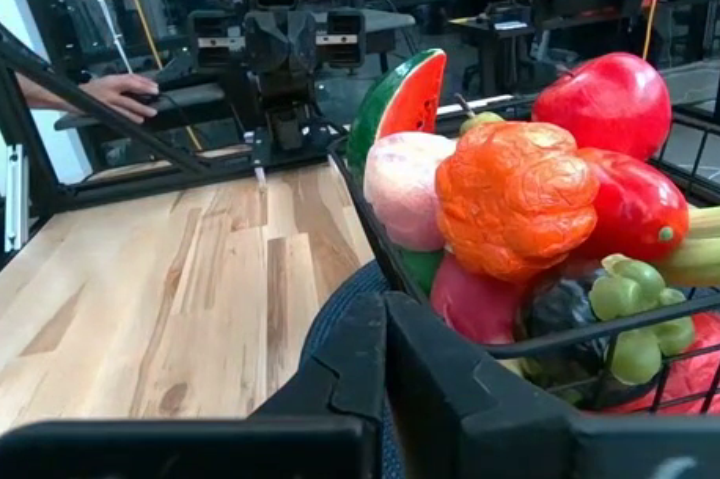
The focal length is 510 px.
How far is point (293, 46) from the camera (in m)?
0.519
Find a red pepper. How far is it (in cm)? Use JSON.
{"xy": [642, 217], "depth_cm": 23.5}
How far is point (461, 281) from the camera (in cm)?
26.9
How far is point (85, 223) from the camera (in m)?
0.675
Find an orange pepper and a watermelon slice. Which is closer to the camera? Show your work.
Orange pepper: pixel (516, 186), depth ≈ 22.1 cm
Watermelon slice: pixel (398, 107), depth ≈ 35.2 cm
Depths: 22.1 < 35.2
Closer to the camera: orange pepper
